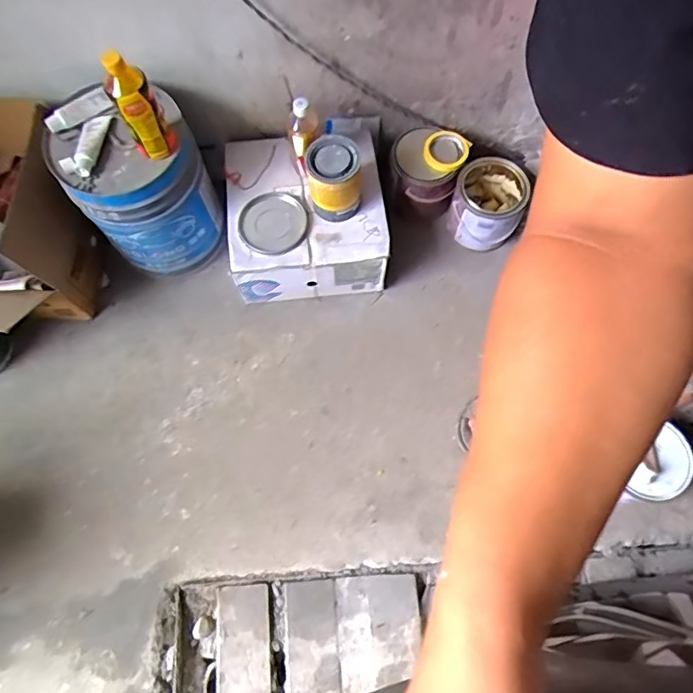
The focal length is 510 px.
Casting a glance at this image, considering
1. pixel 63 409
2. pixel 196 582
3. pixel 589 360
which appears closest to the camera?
pixel 589 360

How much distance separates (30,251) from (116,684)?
85.5cm

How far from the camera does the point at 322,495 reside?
108.8 cm

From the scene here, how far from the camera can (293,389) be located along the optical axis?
1.150 m

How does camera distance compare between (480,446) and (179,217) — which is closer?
(480,446)

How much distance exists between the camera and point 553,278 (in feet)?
0.809

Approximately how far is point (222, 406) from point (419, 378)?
0.448 m

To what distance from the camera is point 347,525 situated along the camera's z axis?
1.063 m

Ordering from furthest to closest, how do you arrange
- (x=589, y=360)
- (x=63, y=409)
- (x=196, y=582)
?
(x=63, y=409)
(x=196, y=582)
(x=589, y=360)

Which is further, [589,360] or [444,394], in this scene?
[444,394]

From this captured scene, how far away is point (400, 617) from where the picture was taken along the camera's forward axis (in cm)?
100.5

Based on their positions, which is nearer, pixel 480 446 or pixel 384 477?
pixel 480 446

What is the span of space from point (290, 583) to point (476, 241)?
0.860m

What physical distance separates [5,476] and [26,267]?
450 mm

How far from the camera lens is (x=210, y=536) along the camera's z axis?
1061 mm

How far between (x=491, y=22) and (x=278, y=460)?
0.978 m

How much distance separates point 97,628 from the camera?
1.016m

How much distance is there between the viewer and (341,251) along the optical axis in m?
1.076

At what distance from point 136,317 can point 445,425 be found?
77.1 cm

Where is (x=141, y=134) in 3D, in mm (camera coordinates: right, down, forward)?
(-351, -362, 879)

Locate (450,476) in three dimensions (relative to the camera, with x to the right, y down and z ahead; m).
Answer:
(0.217, 0.270, 1.072)

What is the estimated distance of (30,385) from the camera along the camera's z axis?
1168 millimetres

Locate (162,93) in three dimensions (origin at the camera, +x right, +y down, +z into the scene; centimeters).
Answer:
(-35.0, -48.0, 97.7)
